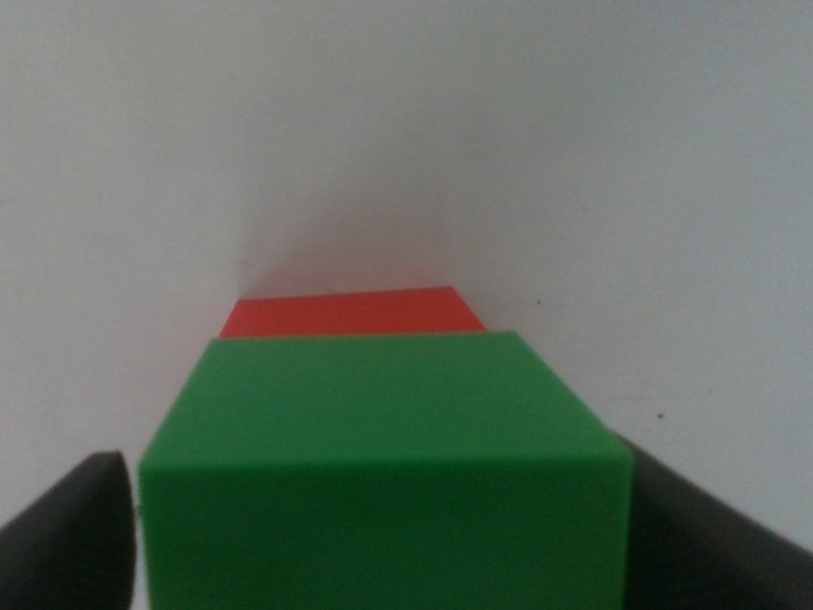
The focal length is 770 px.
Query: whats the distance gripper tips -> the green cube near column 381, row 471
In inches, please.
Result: 1.4
